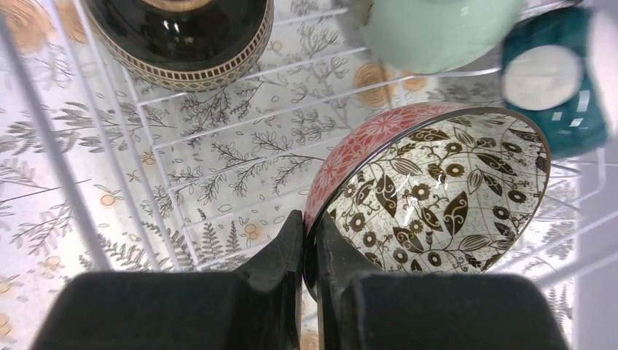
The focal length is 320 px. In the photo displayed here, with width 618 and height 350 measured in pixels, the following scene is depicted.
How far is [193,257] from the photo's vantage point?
249 millimetres

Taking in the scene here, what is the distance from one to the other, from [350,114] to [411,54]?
7.5 cm

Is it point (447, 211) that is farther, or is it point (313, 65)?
point (313, 65)

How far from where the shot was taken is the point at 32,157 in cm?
21.2

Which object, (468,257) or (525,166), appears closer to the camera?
(525,166)

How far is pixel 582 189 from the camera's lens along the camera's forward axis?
36.2cm

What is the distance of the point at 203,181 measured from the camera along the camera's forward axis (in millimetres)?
245

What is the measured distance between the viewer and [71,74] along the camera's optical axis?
0.213 m

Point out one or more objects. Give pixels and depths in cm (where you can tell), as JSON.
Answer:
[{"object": "teal bowl", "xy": [554, 87], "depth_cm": 20.1}, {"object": "white wire dish rack", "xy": [121, 180]}, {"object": "mint green bowl", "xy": [437, 29], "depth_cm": 18.9}, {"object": "dark brown bowl", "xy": [182, 36], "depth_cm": 16.1}]

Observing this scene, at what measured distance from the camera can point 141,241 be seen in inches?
9.32

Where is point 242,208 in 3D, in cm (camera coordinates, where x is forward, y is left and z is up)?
(25.6, 5.6, -2.4)

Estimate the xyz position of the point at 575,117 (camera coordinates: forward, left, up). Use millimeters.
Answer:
(202, -171, 40)

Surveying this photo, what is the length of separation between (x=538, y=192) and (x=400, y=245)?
7.2cm

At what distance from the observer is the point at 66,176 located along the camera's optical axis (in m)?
0.219

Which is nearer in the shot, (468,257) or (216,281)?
(216,281)

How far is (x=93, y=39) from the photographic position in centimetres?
21.4

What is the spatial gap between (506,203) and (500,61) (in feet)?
0.399

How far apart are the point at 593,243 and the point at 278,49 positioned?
43.0cm
